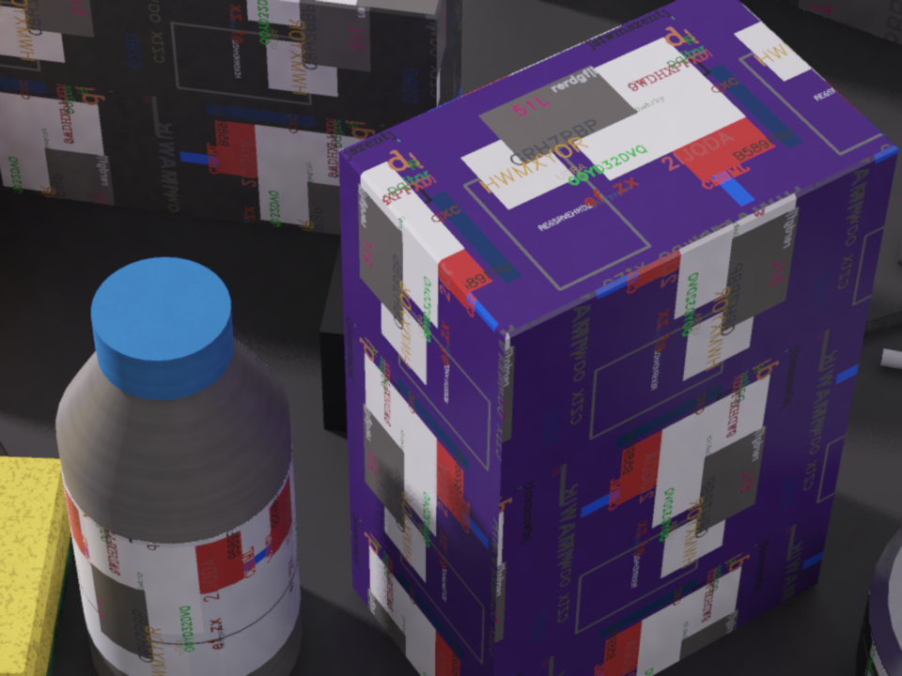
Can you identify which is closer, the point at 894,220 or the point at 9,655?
the point at 9,655

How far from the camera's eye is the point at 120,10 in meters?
0.709

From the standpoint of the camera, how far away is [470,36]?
2.678ft

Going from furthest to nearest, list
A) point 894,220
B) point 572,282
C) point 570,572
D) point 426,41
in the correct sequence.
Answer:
point 894,220, point 426,41, point 570,572, point 572,282

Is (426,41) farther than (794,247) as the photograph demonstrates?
Yes

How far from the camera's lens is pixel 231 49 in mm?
713

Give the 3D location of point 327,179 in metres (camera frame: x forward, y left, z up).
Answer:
(0.744, 0.034, 0.044)

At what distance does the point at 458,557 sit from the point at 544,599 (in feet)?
0.072

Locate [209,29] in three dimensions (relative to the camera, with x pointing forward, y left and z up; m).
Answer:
(0.709, 0.064, 0.081)

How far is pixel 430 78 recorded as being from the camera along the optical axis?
708mm

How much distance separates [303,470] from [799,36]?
0.223 meters

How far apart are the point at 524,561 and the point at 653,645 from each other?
7.4cm

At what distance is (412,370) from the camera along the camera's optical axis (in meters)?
0.579

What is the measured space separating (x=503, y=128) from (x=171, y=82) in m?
0.183

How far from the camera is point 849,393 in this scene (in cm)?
62.3

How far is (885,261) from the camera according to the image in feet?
2.478

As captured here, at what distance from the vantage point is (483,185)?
555mm
